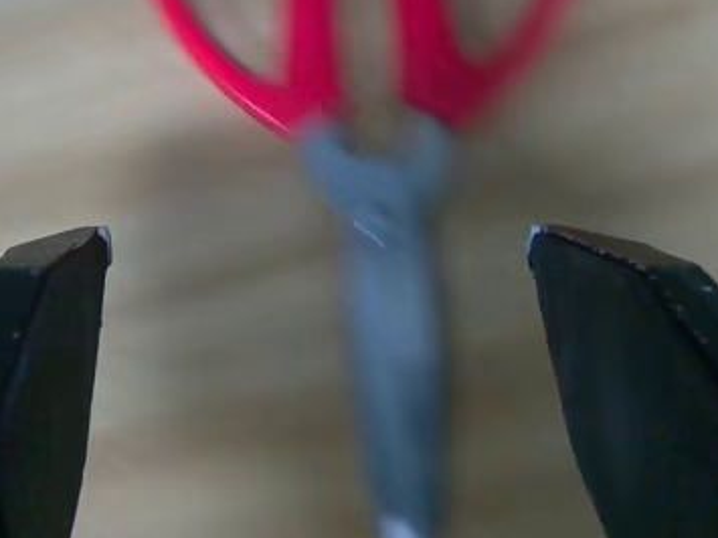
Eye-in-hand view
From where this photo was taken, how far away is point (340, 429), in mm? approximately 131mm
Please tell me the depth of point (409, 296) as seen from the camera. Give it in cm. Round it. approximately 13cm
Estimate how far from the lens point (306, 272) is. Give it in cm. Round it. approximately 14cm
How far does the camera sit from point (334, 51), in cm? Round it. approximately 15cm
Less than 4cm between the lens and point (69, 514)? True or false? false
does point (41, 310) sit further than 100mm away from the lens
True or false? false
